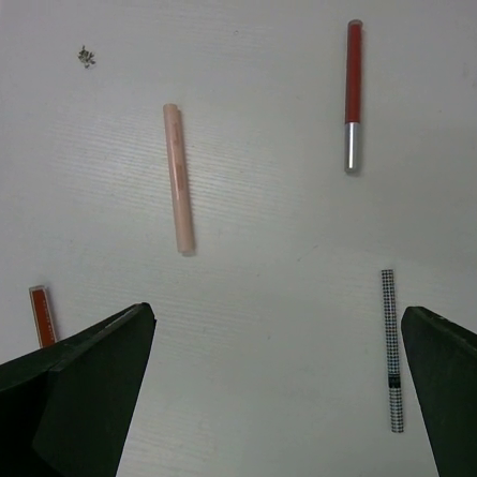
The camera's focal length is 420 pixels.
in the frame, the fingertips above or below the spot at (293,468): above
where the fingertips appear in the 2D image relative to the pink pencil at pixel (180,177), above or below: below
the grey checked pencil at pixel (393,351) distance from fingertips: 21.5 cm
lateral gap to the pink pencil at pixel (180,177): 8.1 cm left
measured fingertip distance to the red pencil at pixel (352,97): 26.2 cm
